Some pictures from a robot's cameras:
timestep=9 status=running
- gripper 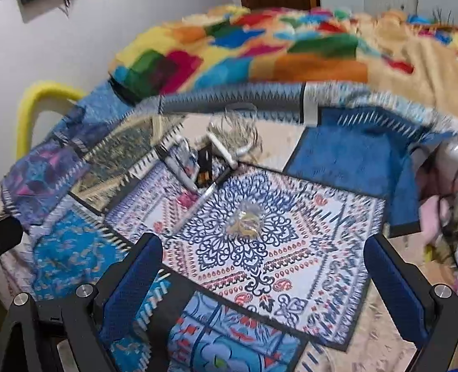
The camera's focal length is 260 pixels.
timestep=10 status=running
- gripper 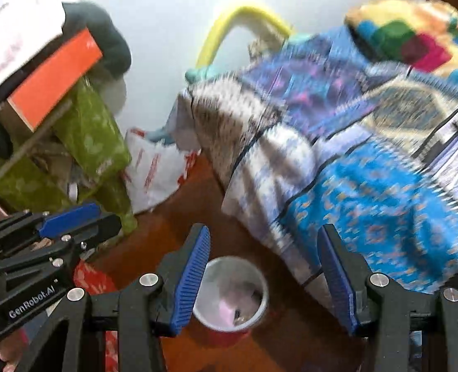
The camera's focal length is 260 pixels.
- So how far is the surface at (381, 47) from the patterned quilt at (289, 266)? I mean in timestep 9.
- About 0.732 meters
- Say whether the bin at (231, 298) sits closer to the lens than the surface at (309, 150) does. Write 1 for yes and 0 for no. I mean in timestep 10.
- 0
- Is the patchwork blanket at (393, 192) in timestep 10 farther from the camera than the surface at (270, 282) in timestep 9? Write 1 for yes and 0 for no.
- 1
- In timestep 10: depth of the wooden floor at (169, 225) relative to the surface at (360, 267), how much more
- About 0.846 meters
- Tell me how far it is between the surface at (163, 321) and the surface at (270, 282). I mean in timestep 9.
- About 0.113 meters
